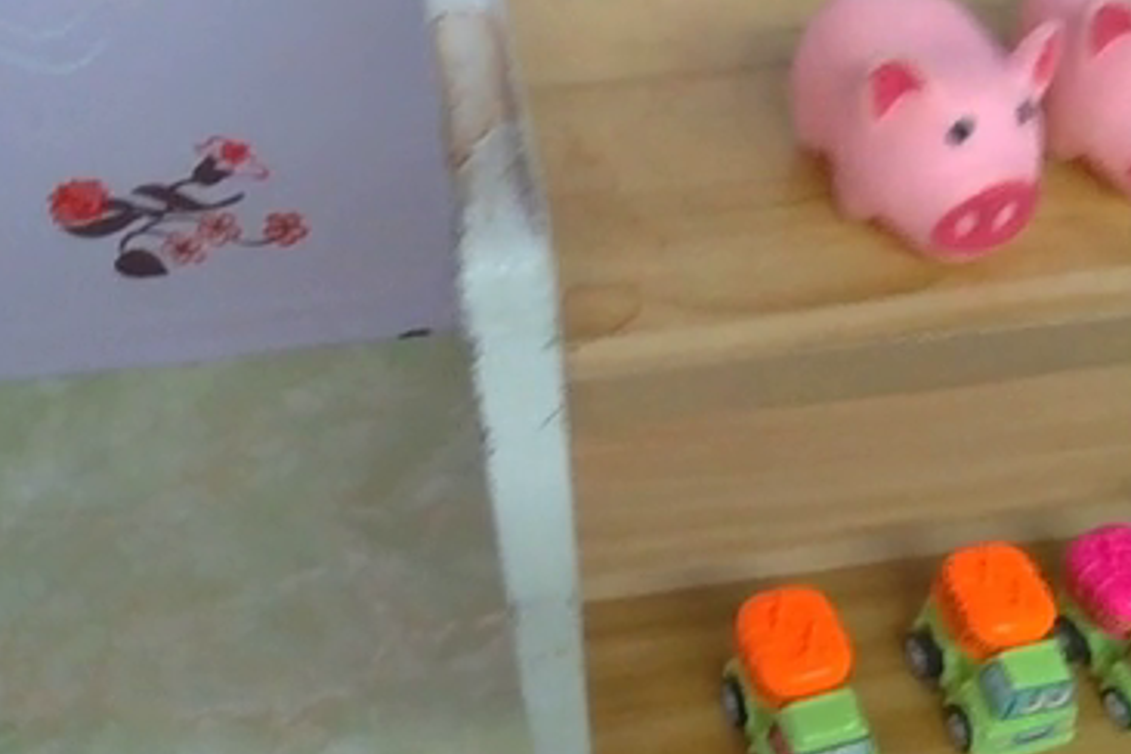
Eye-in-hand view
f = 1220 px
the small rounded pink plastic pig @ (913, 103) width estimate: 4.2 cm
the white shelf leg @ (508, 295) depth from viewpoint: 15.2 cm
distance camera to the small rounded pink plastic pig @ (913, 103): 17.0 cm
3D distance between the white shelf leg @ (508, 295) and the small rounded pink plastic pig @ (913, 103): 6.6 cm
